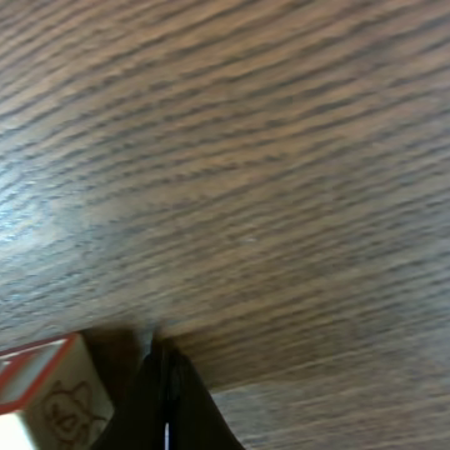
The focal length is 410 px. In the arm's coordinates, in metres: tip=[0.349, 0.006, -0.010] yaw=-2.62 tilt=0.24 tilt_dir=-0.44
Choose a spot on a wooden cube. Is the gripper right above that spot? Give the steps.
Wooden cube: pixel (29, 404)
Spot straight below the gripper: (169, 365)
Error right in the image ≈ -0.022 m
Error up in the image ≈ 0.007 m (as if seen from straight overhead; perspective puts the point's pixel below the landing spot)
Image right, in the arm's axes = (cos(yaw), sin(yaw)) = (cos(-2.62), sin(-2.62)) = (-0.867, -0.498)
Image up, in the arm's axes = (-sin(yaw), cos(yaw)) = (0.498, -0.867)
Move = error right × image right + error up × image up = -0.022 × (-0.867, -0.498) + 0.007 × (0.498, -0.867) = (0.023, 0.005) m
Target = tip + move = (0.349, 0.006) + (0.023, 0.005) = (0.372, 0.011) m
Length of the move = √(0.023² + 0.005²) = 0.024 m
Lined up (within 0.02 m)? 0.024 ≥ 0.02, so no
